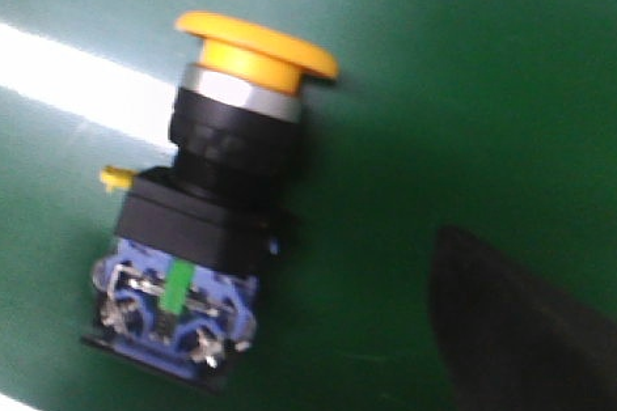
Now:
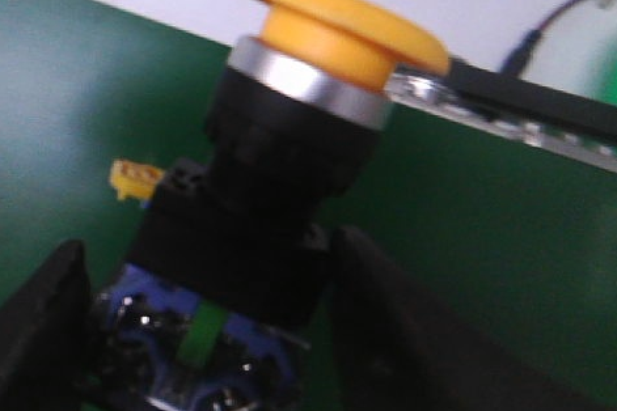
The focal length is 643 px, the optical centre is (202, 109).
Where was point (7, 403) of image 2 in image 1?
on the gripper
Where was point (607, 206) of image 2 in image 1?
out of view
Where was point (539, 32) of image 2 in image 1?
out of view
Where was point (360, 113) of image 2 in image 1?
moved
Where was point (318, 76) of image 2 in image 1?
moved
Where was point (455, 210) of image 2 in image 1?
out of view
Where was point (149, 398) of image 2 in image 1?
moved
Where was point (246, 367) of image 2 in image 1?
moved
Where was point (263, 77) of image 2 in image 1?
moved
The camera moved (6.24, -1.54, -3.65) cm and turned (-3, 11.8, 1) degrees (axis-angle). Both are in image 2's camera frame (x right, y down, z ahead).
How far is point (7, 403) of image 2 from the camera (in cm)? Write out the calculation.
Match in image 1: it moves with the camera, so can't triangulate
Depth ≈ 7.1 cm
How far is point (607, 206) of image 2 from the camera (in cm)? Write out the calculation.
Match in image 1: out of view, so can't triangulate
Depth ≈ 22.1 cm
